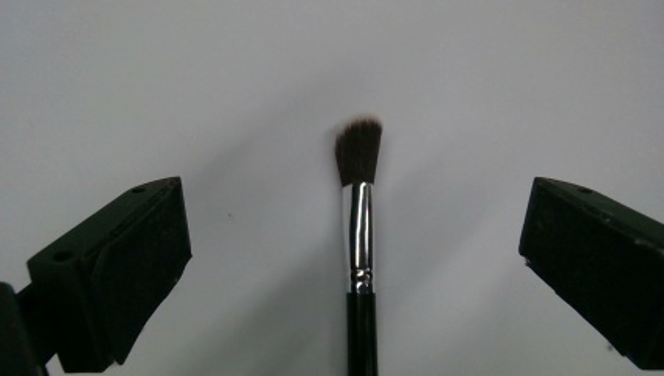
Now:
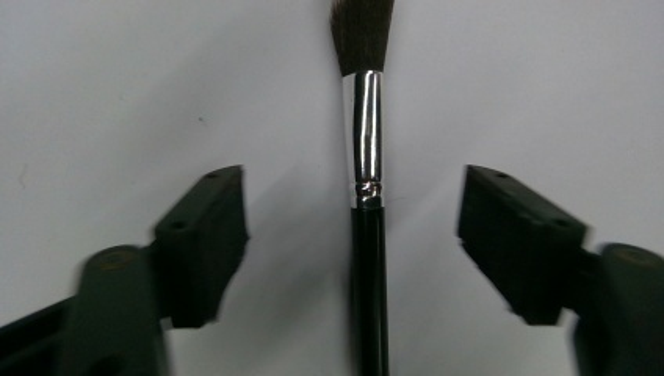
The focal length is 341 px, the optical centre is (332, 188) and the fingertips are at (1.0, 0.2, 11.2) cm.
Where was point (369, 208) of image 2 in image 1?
[363, 293]
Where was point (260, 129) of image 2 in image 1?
[274, 225]
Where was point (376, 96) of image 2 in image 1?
[368, 201]
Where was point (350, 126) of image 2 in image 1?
[347, 224]
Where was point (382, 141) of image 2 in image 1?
[373, 238]
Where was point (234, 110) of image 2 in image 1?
[255, 209]
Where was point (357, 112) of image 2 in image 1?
[353, 213]
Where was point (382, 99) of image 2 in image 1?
[373, 204]
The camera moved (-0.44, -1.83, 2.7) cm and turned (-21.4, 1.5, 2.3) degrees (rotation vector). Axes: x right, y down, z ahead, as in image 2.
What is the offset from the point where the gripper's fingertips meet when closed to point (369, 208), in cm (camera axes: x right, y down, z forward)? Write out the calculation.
Match in image 1: (363, 293)
Lens distortion: small
Corrected for the turn = (363, 293) rotated by (21.4, -1.5, -2.3) degrees = (354, 161)
Parallax in y = 161 − 208 = -47 px
Pixels from centre = 161 − 188 = -27 px
Depth = (focal length × move down − pixels from centre × move ahead) / parallax = (341 × (-1.83) − (-27) × 2.7) / (-47) = (-624.03 − (-72.9)) / (-47) = -551.13 / (-47) = 11.7 cm
Right of the camera = (x − centre x) × depth / focal length = (369 − 332) × 11.7 / 341 = 1.3 cm
Down from the camera = (y − centre y) × depth / focal length = (208 − 188) × 11.7 / 341 = 0.7 cm
From the fingertips = (right, down, depth) − fingertips = (1.3, 0.7, 11.7) − (1.0, 0.2, 11.2) = (0.3, 0.5, 0.5) cm
Between the fingers? yes
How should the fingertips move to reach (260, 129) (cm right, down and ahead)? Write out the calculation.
Match in image 1: (274, 225)
Lens distortion: small
Corrected for the turn = (274, 225) rotated by (21.4, -1.5, -2.3) degrees = (262, 98)
Parallax in y = 98 − 129 = -31 px
Pixels from centre = 98 − 188 = -90 px
Depth = (focal length × move down − pixels from centre × move ahead) / parallax = (341 × (-1.83) − (-90) × 2.7) / (-31) = (-624.03 − (-243)) / (-31) = -381.03 / (-31) = 12.3 cm
Right of the camera = (x − centre x) × depth / focal length = (260 − 332) × 12.3 / 341 = -2.6 cm
Down from the camera = (y − centre y) × depth / focal length = (129 − 188) × 12.3 / 341 = -2.1 cm
From the fingertips = (right, down, depth) − fingertips = (-2.6, -2.1, 12.3) − (1.0, 0.2, 11.2) = (-3.6, -2.3, 1.1) cm
Between the fingers? no
